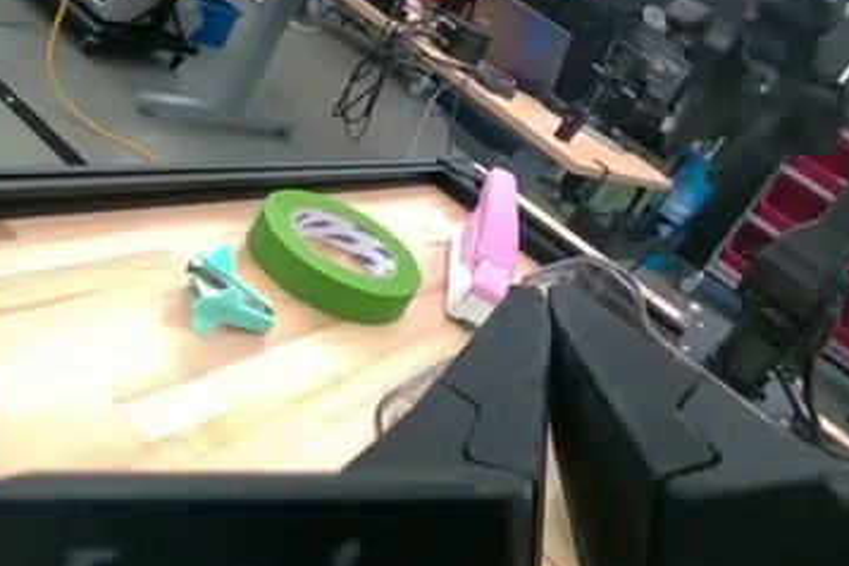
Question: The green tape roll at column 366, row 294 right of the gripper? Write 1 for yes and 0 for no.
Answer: 0

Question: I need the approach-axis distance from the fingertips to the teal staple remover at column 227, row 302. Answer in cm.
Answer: 27.0cm

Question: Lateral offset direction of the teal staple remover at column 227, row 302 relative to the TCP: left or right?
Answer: left

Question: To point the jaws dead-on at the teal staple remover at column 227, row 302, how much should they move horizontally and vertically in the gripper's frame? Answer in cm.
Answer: 14.6cm to the left, then 14.1cm down

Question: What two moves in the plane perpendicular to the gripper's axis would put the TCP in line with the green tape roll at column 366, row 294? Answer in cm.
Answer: 8.5cm to the left, then 17.5cm down

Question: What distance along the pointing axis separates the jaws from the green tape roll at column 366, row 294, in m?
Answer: 0.344m

